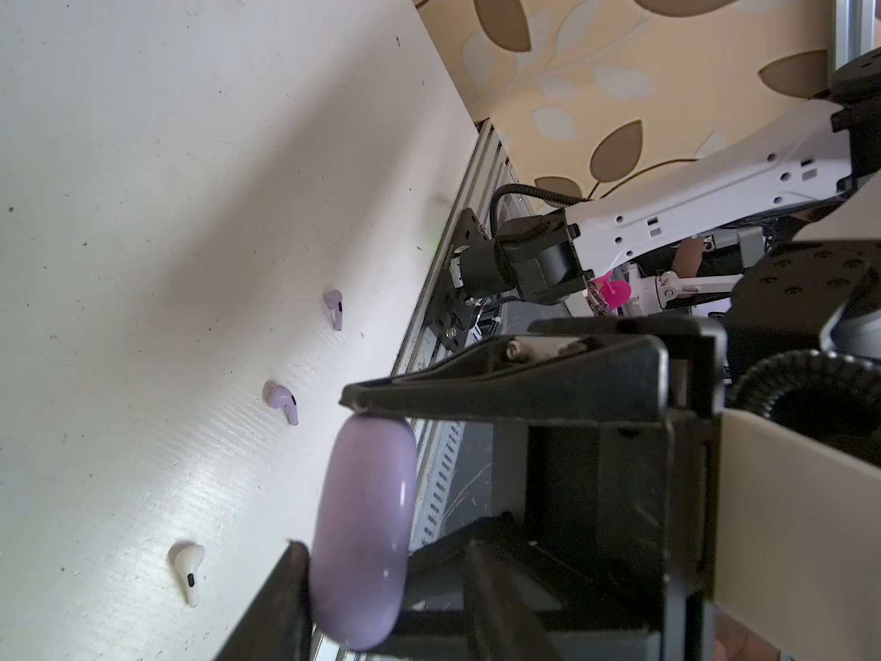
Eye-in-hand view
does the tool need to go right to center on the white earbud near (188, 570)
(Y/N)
N
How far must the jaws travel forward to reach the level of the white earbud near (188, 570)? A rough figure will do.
3 in
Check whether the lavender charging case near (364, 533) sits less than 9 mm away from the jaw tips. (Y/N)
N
